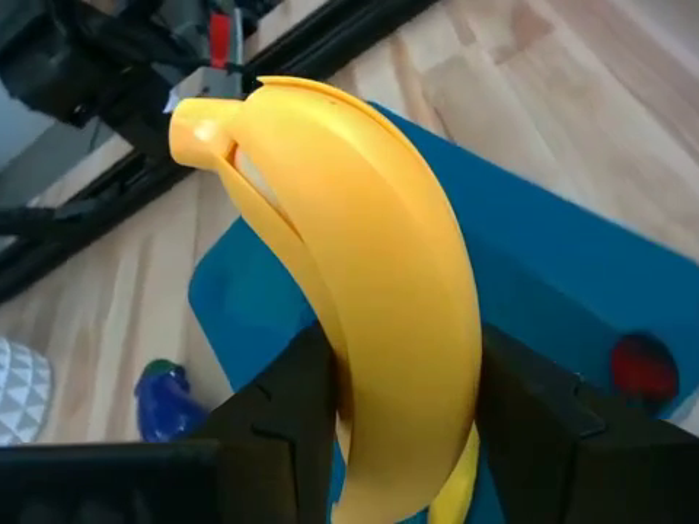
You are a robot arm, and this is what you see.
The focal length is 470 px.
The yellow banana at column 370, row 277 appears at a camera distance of 8.2 cm.
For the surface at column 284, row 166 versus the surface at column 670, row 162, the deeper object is the surface at column 670, row 162.
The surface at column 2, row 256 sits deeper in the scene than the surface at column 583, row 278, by 37.2 cm.
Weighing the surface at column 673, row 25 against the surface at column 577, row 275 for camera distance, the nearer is the surface at column 577, row 275.
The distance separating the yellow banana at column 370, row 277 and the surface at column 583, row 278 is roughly 12.7 cm.
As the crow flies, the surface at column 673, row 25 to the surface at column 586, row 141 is 7.4 cm.
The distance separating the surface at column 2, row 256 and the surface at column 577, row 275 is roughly 60.7 cm.
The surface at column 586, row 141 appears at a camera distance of 22.3 cm.
